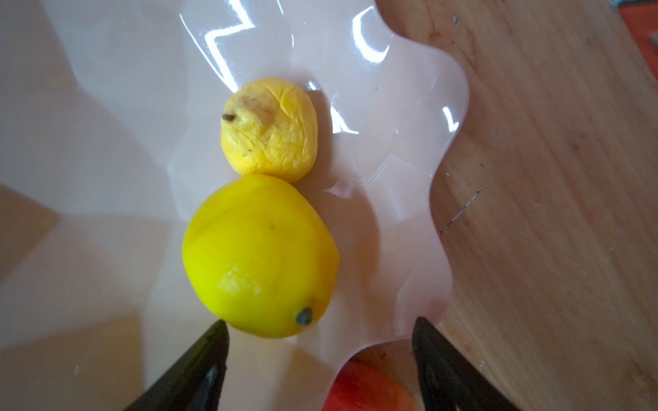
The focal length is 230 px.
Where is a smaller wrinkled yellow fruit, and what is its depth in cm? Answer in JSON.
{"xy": [270, 129], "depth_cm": 10.8}
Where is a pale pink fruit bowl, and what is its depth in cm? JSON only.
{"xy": [107, 106], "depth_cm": 13.8}
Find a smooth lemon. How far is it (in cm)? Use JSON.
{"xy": [259, 255], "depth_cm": 8.5}
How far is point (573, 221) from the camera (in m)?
0.186
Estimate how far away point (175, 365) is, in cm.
7.0
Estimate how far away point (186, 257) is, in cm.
8.9
